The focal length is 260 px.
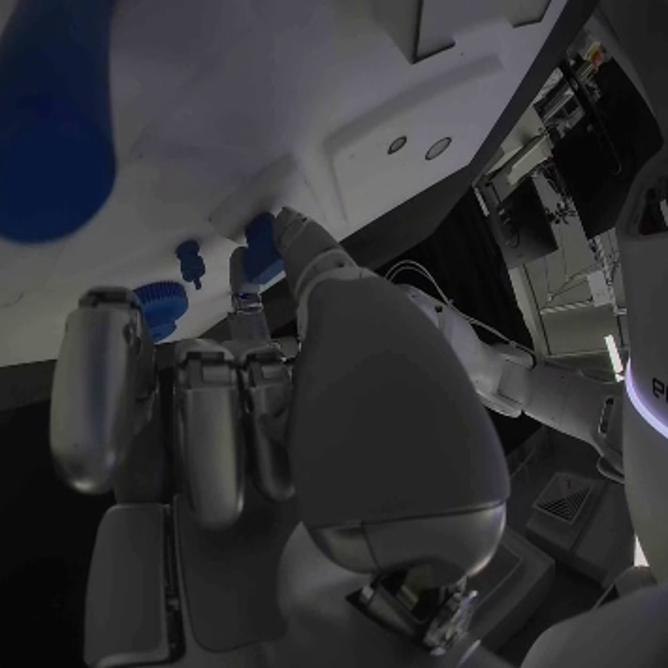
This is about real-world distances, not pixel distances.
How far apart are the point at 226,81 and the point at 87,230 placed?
0.069m

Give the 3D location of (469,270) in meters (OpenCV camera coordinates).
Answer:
(0.752, -0.270, 1.278)

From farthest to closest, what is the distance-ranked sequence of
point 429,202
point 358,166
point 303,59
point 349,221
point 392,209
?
point 429,202 > point 392,209 > point 349,221 > point 358,166 > point 303,59

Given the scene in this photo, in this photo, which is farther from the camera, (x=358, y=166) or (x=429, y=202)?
(x=429, y=202)

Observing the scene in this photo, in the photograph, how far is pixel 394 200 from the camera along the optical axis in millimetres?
226

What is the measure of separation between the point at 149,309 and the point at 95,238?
0.069m

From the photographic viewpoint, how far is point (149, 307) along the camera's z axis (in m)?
0.131

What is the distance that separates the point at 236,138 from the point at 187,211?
0.134 ft

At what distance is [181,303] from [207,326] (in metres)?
0.152

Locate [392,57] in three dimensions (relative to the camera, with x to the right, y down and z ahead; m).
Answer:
(0.027, -0.088, 0.077)

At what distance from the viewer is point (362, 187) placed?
0.163 meters

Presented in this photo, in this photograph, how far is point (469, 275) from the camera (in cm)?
128.3

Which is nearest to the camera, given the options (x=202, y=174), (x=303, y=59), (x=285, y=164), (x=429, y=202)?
(x=303, y=59)

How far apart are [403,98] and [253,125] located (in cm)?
7.6

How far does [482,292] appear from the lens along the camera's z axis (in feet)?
4.149

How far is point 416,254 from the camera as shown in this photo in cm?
131.9

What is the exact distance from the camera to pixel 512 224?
1172mm

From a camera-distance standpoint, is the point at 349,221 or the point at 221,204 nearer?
the point at 221,204

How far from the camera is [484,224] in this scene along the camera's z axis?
1233 millimetres

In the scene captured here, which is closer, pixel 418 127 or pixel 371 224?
pixel 418 127

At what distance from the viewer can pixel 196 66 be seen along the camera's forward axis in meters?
0.043

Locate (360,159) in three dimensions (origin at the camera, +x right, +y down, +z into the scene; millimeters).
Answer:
(16, -78, 128)

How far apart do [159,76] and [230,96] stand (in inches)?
1.08
